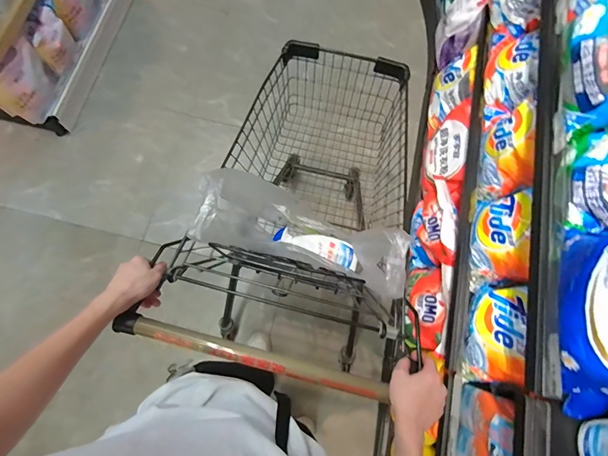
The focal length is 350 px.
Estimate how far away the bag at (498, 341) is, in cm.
79.9
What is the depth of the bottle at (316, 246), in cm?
102.3
